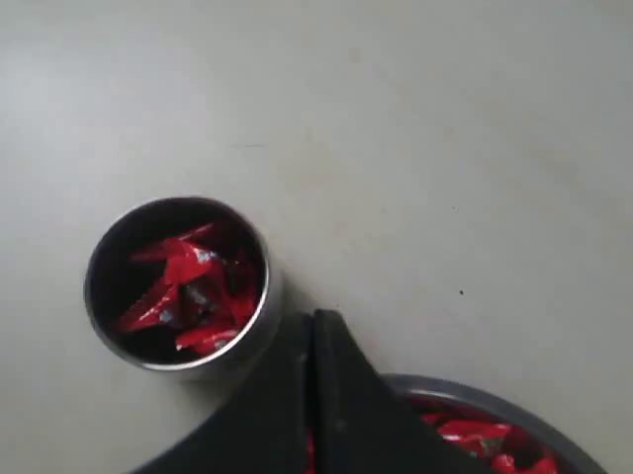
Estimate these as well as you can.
Tell me the distance from the viewpoint to the surface at (28, 446). Roughly is fine. Write numbers in words.
Answer:
twenty-three centimetres
Less than 20 centimetres between the lens and the surface at (94, 31)?
Answer:
no
what is distance of the surface at (252, 116) to the camera
Roughly is fine. Write numbers in words.
Answer:
twenty-nine centimetres
what is distance of the surface at (87, 14) to the camera
Roughly is fine. Write numbers in words.
Answer:
thirty centimetres
camera to the surface at (427, 127) distance pls
Roughly is fine. Write numbers in words.
Answer:
twenty-nine centimetres
If I drew a straight line from the surface at (28, 446) to the surface at (87, 14), how long would it be? Roughly is fine. Write numbers in words.
Answer:
twenty-four centimetres
please estimate depth for the surface at (343, 60)
Roughly is fine. Write numbers in words.
Answer:
thirty centimetres
How far away from the viewer does the surface at (338, 134) sit? Roughly is fine. Write numbers in words.
Answer:
twenty-eight centimetres
